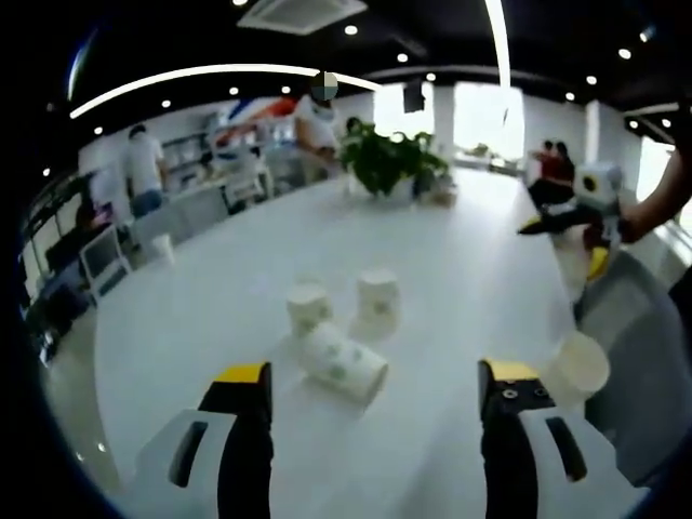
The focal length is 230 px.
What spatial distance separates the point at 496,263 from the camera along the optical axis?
1.545 ft

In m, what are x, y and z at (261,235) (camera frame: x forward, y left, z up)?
(0.670, 0.352, 0.097)

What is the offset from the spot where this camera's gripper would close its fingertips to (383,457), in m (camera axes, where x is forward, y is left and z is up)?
(0.050, -0.014, -0.145)

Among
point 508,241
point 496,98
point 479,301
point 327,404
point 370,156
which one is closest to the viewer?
point 327,404

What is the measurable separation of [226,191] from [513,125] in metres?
5.269

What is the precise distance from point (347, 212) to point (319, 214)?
0.100m

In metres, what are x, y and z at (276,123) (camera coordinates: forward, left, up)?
(4.170, 2.161, 3.216)

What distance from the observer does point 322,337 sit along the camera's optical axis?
239 mm

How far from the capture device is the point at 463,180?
1297 millimetres

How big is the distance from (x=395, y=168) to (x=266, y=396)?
747 mm

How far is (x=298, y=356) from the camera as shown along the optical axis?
29.2 centimetres

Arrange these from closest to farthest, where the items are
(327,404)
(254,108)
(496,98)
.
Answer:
(327,404) → (496,98) → (254,108)

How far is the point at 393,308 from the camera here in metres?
0.312

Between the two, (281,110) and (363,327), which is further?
(281,110)

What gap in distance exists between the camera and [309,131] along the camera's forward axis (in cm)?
138.8

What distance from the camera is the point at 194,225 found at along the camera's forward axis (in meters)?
0.758

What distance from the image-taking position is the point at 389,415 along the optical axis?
218 mm

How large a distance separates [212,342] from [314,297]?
21.8cm

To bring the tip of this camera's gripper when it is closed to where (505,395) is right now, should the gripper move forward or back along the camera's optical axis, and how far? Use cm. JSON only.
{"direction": "back", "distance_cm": 5.6}

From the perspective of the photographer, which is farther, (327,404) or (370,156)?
(370,156)

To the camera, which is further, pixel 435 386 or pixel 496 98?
pixel 496 98

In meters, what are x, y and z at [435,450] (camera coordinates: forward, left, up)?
(0.176, -0.066, -0.192)

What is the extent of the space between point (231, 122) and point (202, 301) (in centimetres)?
505.6

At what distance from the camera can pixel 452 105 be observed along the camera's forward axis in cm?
394.2

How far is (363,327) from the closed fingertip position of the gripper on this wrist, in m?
0.217

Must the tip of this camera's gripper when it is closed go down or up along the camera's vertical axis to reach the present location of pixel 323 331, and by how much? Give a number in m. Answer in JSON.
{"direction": "down", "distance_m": 0.023}

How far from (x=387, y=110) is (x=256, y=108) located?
3.007 meters
